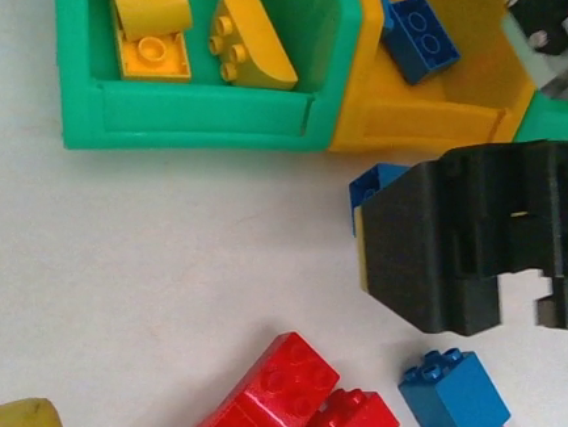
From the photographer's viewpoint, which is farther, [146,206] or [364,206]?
[146,206]

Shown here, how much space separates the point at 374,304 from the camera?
0.274m

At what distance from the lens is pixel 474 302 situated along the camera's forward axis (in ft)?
0.553

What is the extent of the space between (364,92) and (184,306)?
130 millimetres

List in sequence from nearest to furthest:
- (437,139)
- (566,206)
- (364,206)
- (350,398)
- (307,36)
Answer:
(566,206) < (364,206) < (350,398) < (307,36) < (437,139)

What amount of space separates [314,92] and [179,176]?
77 millimetres

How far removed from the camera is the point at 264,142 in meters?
0.242

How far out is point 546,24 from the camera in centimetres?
17.9

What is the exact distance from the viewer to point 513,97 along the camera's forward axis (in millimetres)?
287

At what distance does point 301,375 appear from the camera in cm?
22.7

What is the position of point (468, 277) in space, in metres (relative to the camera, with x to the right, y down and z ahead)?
(0.060, 0.021, 0.165)

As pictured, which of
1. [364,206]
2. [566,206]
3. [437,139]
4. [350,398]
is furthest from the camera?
[437,139]

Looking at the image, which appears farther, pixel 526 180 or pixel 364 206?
pixel 364 206

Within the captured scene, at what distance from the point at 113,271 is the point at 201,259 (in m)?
0.040

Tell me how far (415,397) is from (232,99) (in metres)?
0.170

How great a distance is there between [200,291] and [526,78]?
0.208 metres

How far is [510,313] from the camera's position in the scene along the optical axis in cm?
30.9

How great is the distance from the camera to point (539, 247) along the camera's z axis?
0.511 feet

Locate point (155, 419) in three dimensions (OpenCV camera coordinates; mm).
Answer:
(-54, 87, 217)

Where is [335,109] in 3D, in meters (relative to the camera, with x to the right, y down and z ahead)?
(0.024, -0.049, 0.244)

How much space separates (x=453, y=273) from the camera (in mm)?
169

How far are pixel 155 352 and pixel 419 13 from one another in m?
0.255
